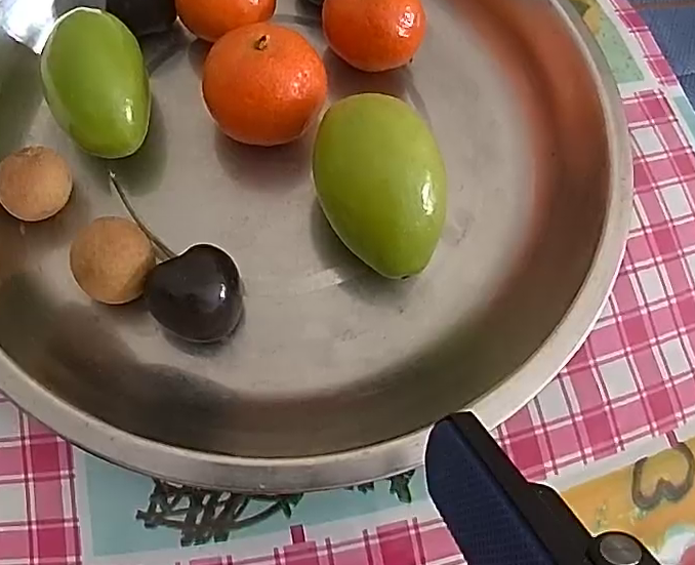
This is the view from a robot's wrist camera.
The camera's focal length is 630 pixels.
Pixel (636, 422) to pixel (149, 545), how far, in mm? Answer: around 150 millimeters
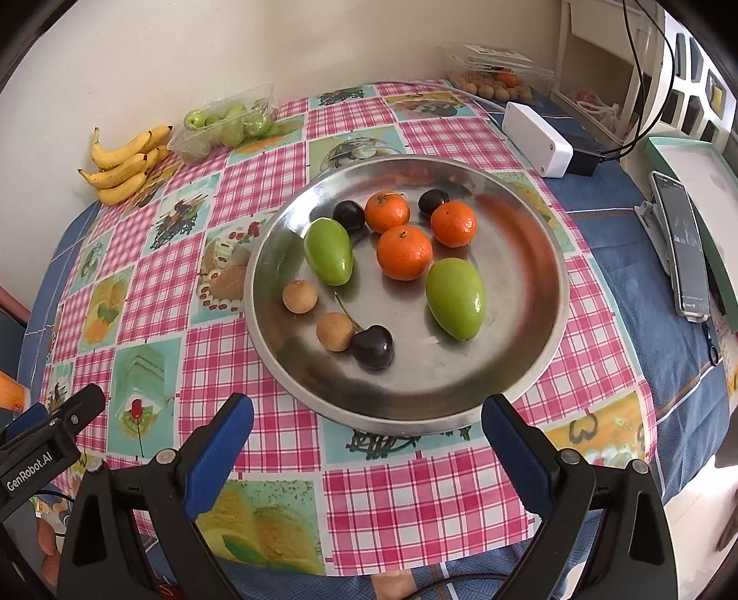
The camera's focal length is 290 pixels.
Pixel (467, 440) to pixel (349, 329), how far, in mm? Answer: around 103 millimeters
